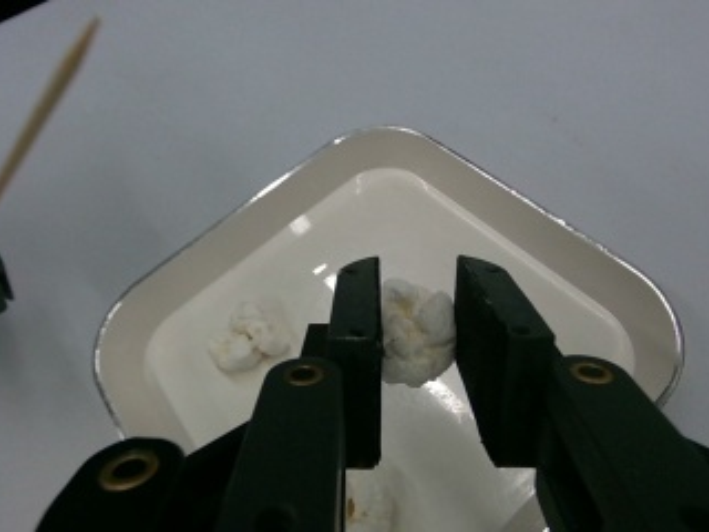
Measure how far the point at [402, 69] and the point at [23, 320] are from each other. Report lengths in cm. Reply in plain English.
Straight line: 21.2 cm.
does the point at [357, 105] exceed 10 cm in distance from the camera
Answer yes or no.
Yes.
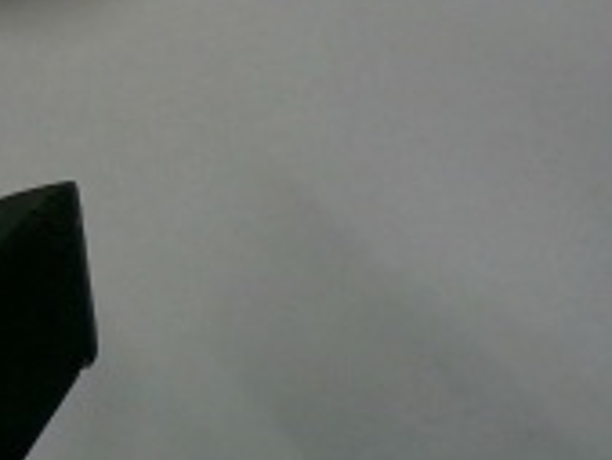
Measure how far the point at [490, 309] and the point at [146, 382] are from each other. Report lengths in cm. Reply in plain English.
Straight line: 5.3 cm.
does the point at [175, 320] exceed 8.9 cm in distance from the camera
Answer yes or no.
Yes.
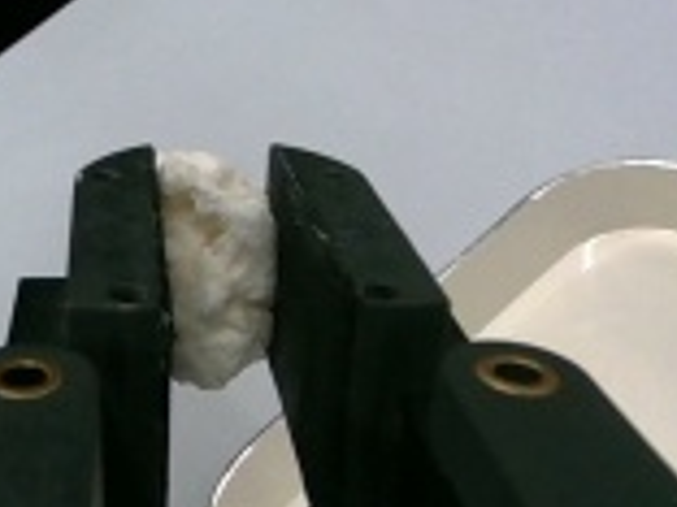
Measure how far the point at [232, 387] and the point at [80, 58] are from each other. Report lengths in cm. Reply in plain English.
Straight line: 23.9 cm.
does the point at [232, 387] exceed 52 cm in distance from the camera
Answer yes or no.
No.
